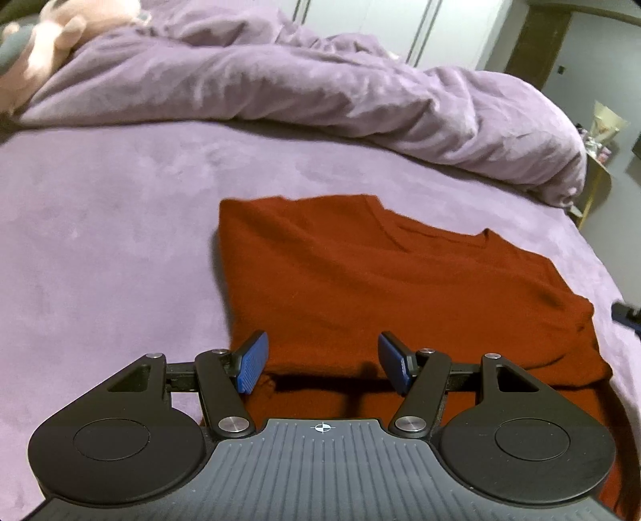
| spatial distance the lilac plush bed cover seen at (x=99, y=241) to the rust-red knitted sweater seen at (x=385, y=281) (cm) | 25.3 |
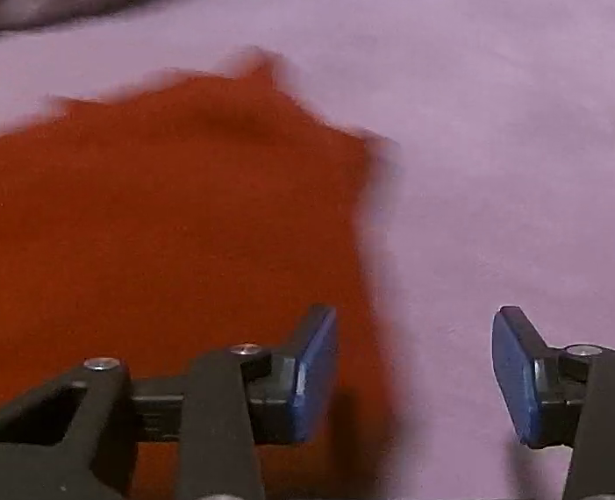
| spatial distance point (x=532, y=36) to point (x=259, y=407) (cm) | 34.4 |
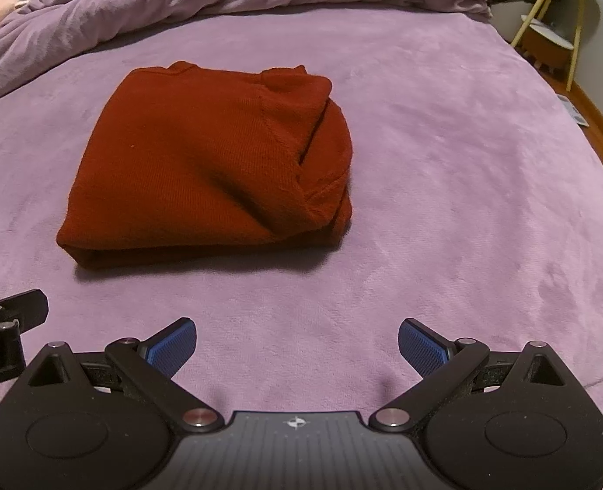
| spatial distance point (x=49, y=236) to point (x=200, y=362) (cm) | 20.6 |
